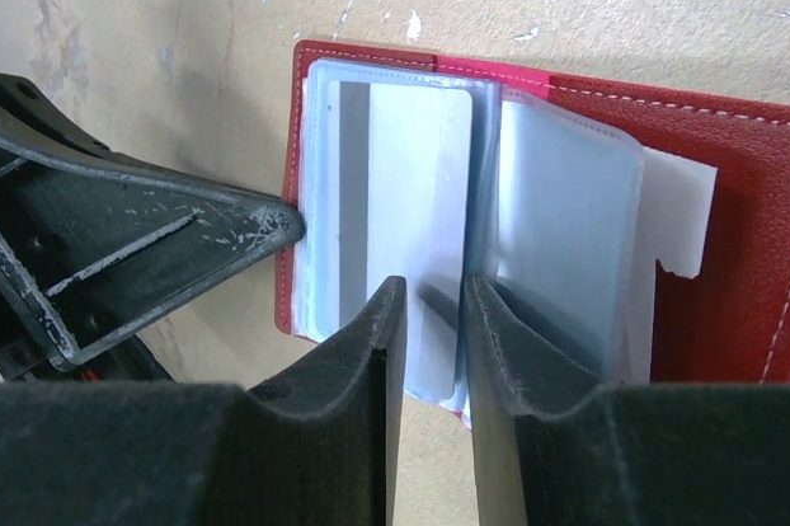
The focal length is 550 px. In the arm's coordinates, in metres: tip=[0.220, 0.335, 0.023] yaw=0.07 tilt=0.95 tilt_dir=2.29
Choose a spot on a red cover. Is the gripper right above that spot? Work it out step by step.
Red cover: pixel (786, 151)
Where the gripper would land: (437, 285)
Error right in the picture ~ 0.077 m
Error up in the picture ~ 0.038 m
Picture right, in the arm's axes = (cos(yaw), sin(yaw)) = (cos(0.07), sin(0.07)) = (0.998, 0.070)
Picture up, in the arm's axes = (-sin(yaw), cos(yaw)) = (-0.070, 0.998)
Move = error right * picture right + error up * picture up = 0.077 * (0.998, 0.070) + 0.038 * (-0.070, 0.998) = (0.074, 0.043) m
Target = tip + move = (0.220, 0.335) + (0.074, 0.043) = (0.294, 0.378) m
Distance to move = sqrt(0.074**2 + 0.043**2) = 0.086 m
Lined up (within 0.02 m)? 0.086 >= 0.02, so no
